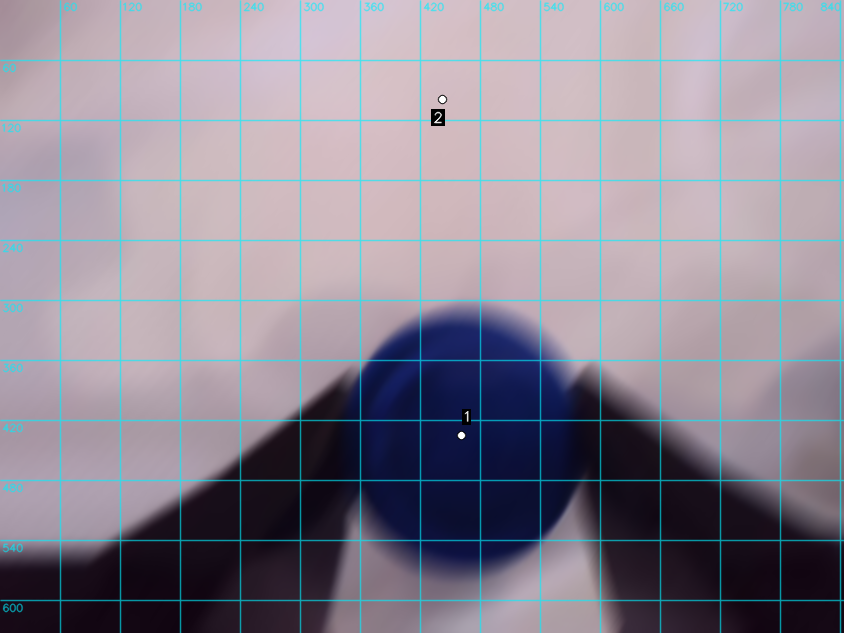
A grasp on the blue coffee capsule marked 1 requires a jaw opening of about 1.3 in.
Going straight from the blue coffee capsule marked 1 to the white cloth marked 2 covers 3.9 in.
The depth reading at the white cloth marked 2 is 7.4 in.
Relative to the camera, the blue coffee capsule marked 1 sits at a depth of 4.3 in.
